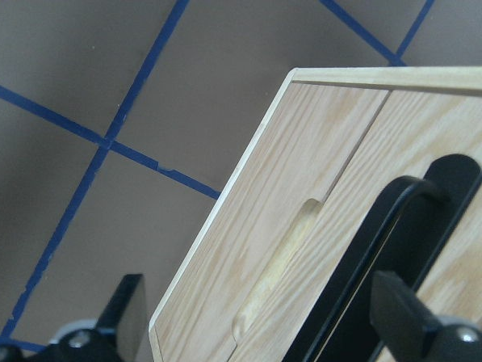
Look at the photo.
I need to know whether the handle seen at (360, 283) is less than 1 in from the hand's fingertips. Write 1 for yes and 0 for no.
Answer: 0
